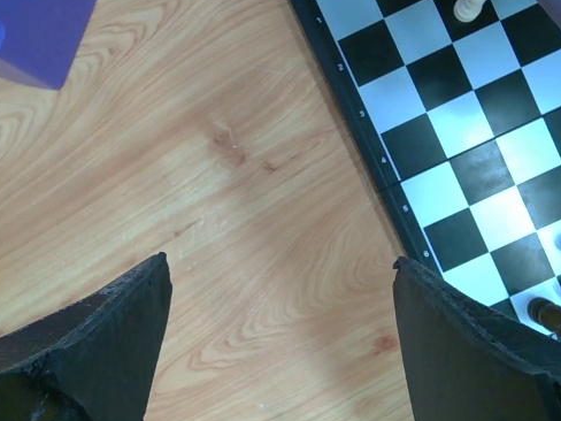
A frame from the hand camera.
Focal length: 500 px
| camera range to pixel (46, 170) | 338 mm. |
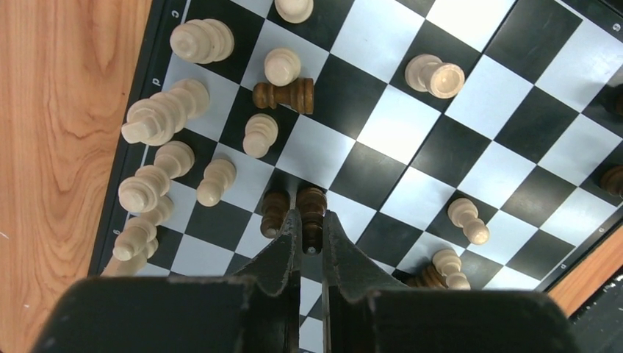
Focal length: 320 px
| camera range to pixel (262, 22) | 139 mm. |
